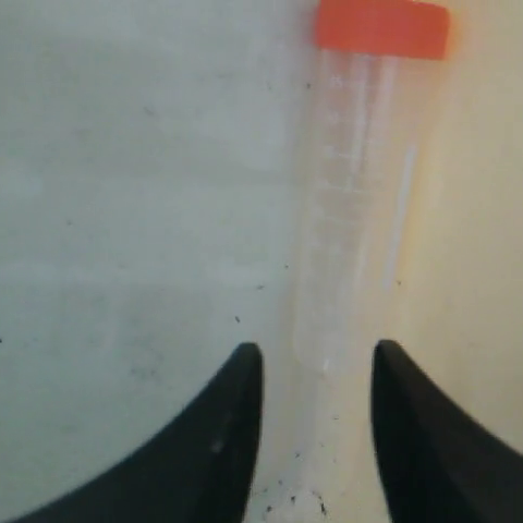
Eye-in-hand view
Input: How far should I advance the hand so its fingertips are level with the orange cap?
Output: 36 mm along the approach axis.
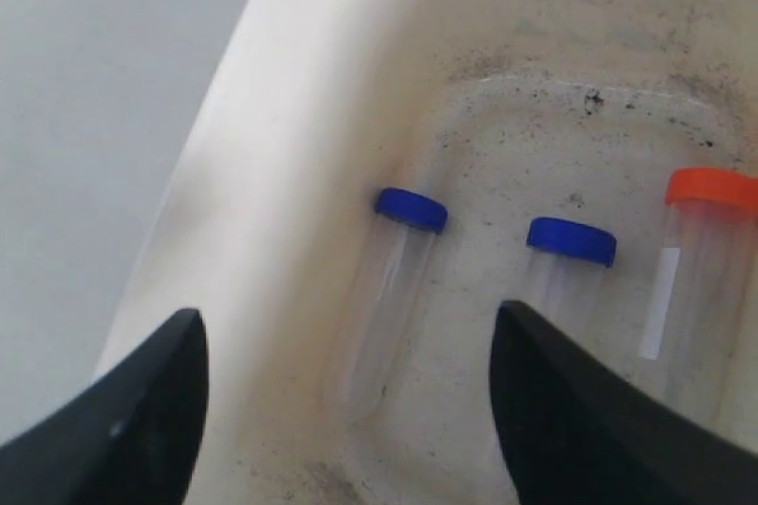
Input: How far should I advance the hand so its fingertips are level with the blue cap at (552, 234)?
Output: 129 mm along the approach axis.
